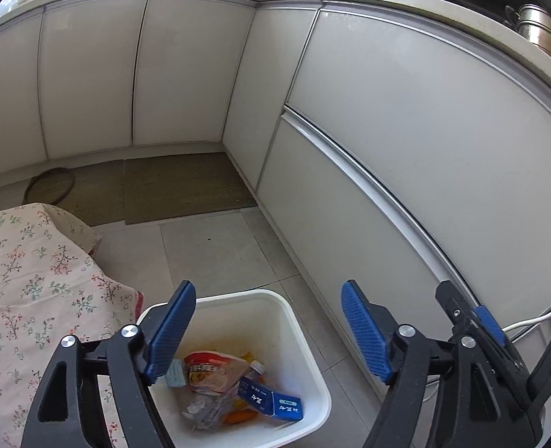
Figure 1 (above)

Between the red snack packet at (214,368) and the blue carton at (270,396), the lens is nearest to the blue carton.
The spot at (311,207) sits 56 cm from the camera.
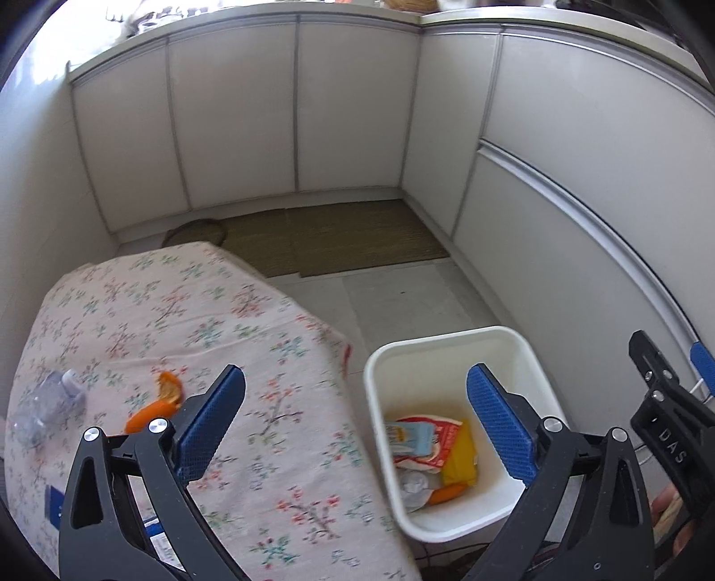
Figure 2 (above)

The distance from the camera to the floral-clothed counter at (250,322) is 32 cm.
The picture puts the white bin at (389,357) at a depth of 31 cm.
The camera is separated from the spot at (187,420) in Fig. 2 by 7 cm.
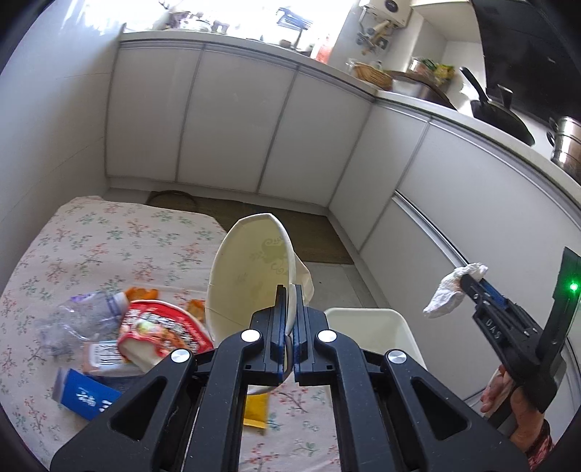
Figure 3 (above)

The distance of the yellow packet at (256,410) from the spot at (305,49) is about 160 cm.
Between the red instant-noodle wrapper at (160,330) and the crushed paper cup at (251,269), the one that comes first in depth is the crushed paper cup.
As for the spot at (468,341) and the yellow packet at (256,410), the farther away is the spot at (468,341).
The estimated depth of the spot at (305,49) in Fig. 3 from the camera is 101 cm.
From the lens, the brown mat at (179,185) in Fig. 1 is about 84 cm away.
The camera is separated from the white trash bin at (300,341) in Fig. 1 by 30 cm.
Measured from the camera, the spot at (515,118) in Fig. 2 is 43 cm away.
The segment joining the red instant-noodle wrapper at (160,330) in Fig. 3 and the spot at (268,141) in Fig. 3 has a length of 89 cm.
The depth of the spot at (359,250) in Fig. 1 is 45 cm.
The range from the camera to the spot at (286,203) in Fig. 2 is 97 cm.
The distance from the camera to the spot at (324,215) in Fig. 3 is 127 cm.
